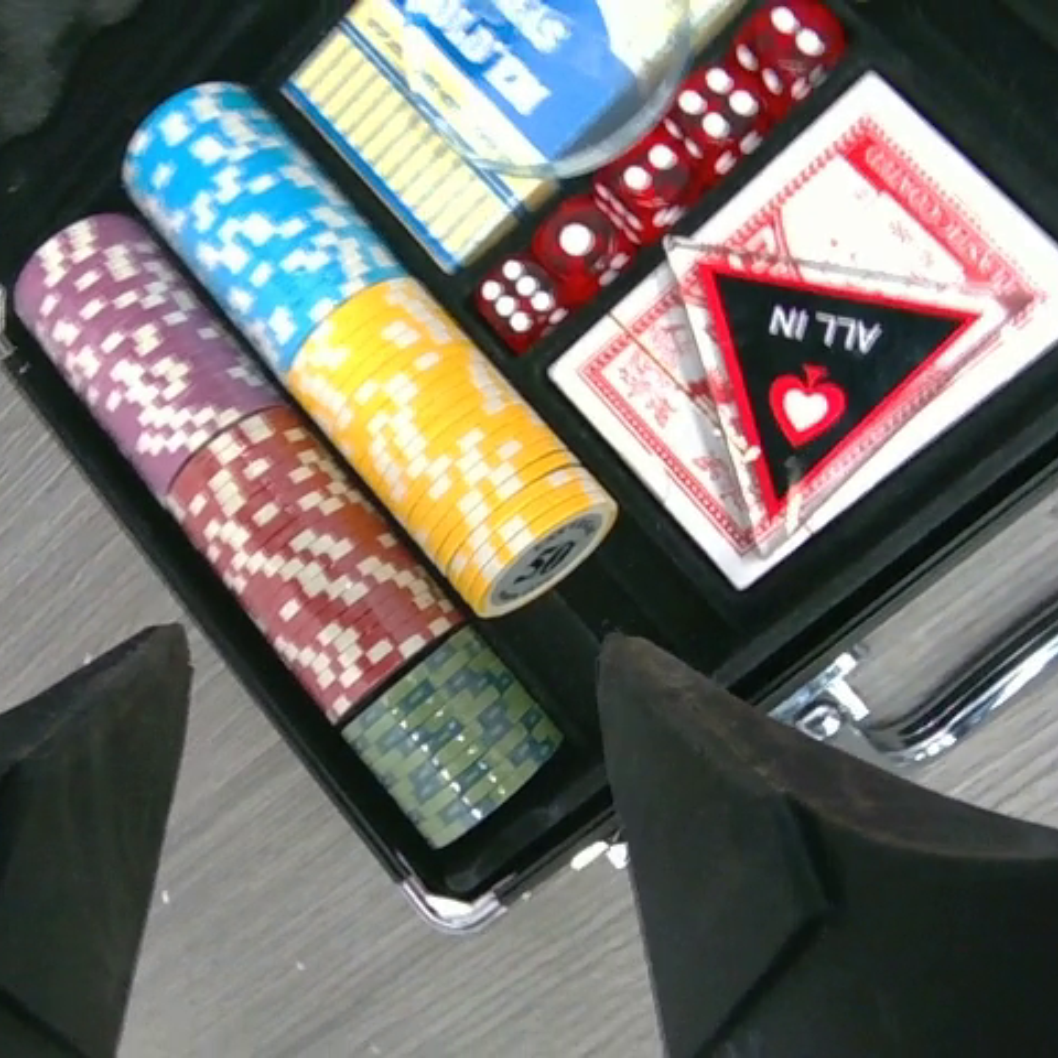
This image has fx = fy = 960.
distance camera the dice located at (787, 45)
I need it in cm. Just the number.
19.8
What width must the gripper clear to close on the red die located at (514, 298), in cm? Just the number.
1.8
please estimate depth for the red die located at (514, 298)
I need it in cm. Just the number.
21.5
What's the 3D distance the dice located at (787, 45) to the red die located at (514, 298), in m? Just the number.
0.076
